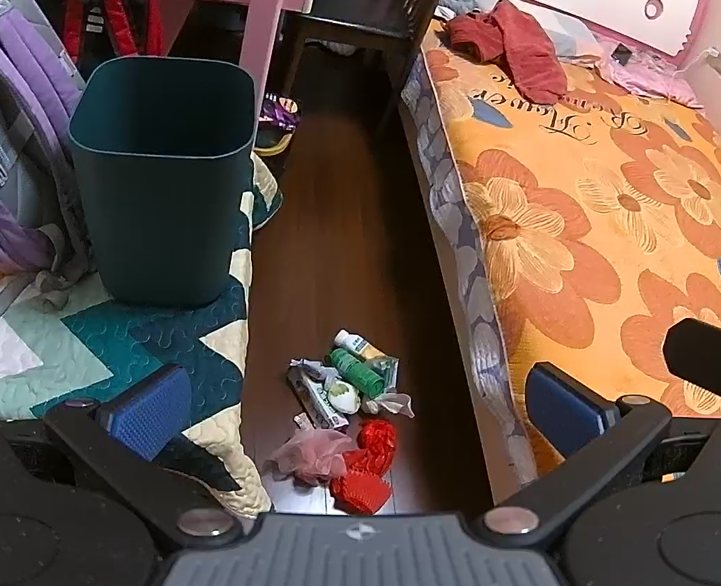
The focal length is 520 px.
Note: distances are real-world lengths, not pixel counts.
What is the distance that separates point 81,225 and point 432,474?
2.760 ft

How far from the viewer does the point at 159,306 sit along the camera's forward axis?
2.349ft

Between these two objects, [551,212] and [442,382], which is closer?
[551,212]

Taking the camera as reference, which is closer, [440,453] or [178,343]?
[178,343]

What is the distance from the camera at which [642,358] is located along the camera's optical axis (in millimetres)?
879

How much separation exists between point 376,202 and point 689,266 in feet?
3.013

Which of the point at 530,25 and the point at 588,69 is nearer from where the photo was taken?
the point at 530,25

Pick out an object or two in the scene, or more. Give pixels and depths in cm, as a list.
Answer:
- flat printed wrapper (320,396): 106.0 cm
- quilted mat (85,342): 64.8 cm
- dark chair (385,1): 159.0 cm
- green bottle (358,371): 111.2 cm
- bed (609,197): 119.7 cm
- dark wooden floor (343,211): 150.1 cm

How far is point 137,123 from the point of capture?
0.683 meters

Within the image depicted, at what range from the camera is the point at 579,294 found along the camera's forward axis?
3.093 feet

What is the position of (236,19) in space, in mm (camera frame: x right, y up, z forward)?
(-528, 1137, 1932)

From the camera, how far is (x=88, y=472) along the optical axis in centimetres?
7.3

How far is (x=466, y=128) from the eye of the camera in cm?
120.9

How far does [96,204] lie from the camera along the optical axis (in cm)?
54.5

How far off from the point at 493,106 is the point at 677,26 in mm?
1529

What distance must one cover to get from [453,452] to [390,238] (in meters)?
0.642

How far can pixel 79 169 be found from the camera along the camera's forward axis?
1.674 ft

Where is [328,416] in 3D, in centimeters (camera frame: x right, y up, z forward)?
(-6.4, -25.2, 103.8)
